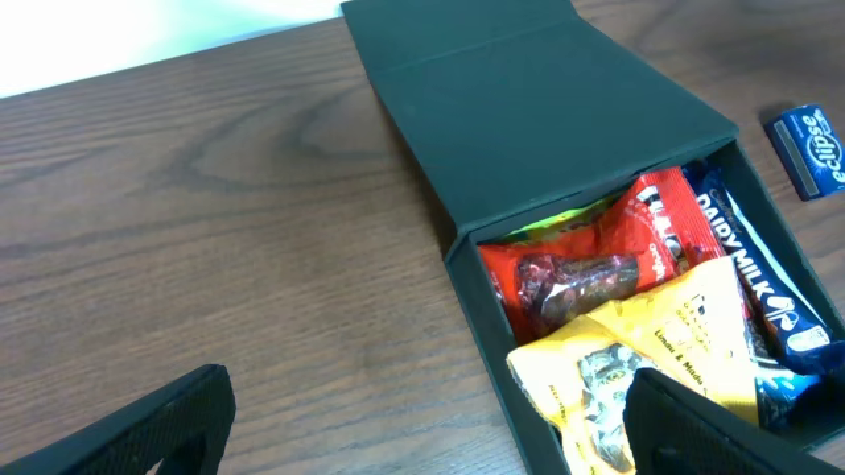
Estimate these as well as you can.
the container at pixel (x=555, y=119) forward separation from the jaw tips along the approach axis: 23.3 cm
the container at pixel (x=555, y=119) left/right of gripper: right
the container at pixel (x=555, y=119) vertical misalignment, end effector frame: up 1.6 cm
